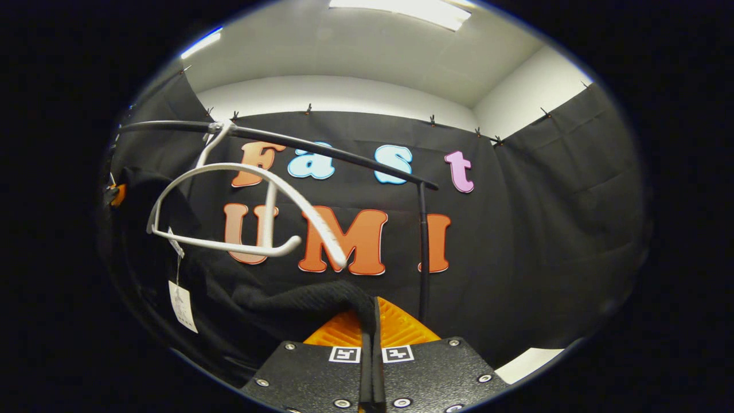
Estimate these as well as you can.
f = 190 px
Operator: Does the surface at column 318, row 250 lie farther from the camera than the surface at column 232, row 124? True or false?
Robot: true
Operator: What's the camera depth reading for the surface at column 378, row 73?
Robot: Depth: 1271 mm.
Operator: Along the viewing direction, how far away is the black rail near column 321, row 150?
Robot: The camera is 271 mm from the black rail near column 321, row 150.
